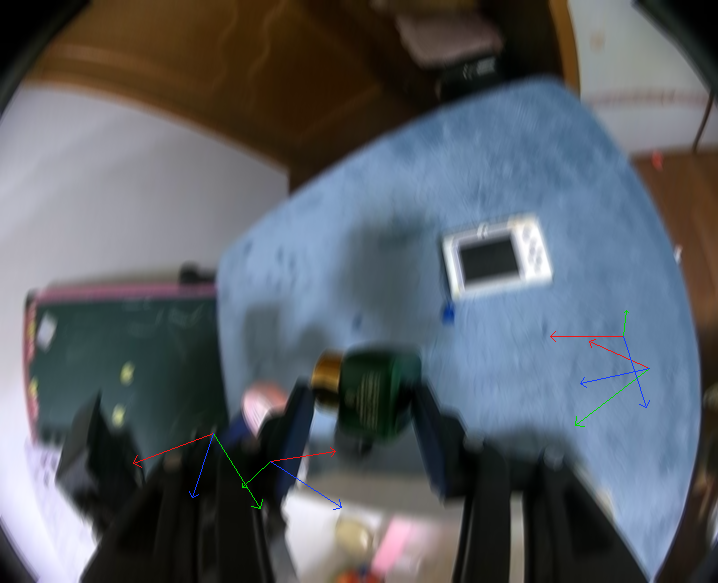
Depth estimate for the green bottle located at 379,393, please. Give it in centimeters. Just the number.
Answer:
10.9
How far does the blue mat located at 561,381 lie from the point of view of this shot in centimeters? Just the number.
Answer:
18.5
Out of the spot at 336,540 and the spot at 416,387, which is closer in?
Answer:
spot at 416,387
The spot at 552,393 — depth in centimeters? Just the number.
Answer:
18.8
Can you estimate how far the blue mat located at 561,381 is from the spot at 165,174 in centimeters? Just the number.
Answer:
123.6
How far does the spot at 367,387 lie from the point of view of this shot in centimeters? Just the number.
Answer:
11.1
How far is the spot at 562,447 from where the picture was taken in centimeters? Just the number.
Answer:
17.5
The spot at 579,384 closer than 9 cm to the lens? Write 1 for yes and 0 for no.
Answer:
0
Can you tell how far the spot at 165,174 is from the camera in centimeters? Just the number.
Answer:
75.2
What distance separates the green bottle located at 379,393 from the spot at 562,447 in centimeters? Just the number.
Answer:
19.7
